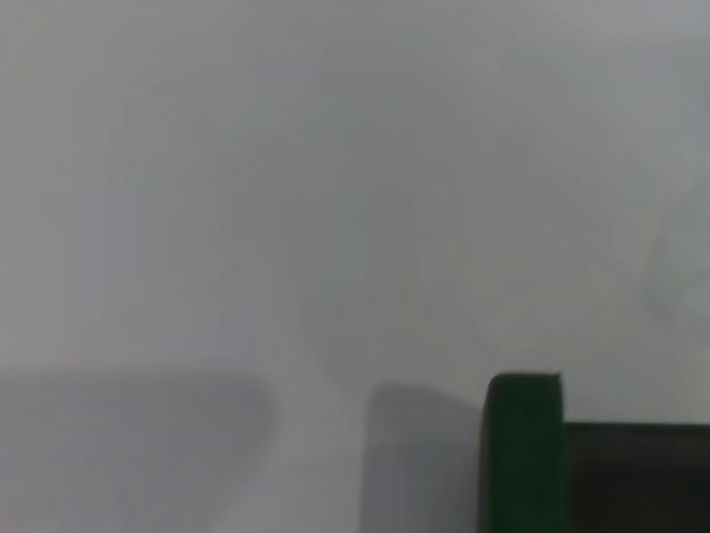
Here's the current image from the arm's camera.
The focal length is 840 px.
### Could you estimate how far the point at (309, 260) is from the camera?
The depth is 281 mm.

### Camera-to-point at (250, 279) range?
278 mm.

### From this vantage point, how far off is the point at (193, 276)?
278 mm or so.

